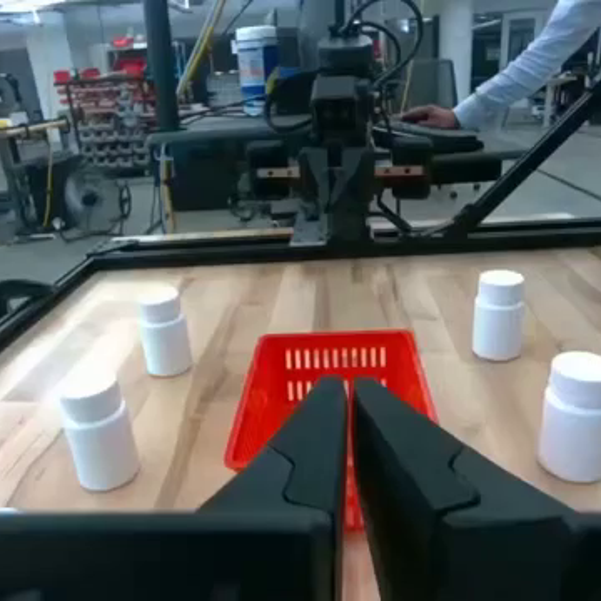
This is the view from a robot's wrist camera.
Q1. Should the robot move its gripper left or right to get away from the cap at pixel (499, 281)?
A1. left

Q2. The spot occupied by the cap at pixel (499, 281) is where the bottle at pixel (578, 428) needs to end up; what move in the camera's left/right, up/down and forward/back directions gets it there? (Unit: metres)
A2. left: 0.007 / up: 0.077 / forward: 0.086

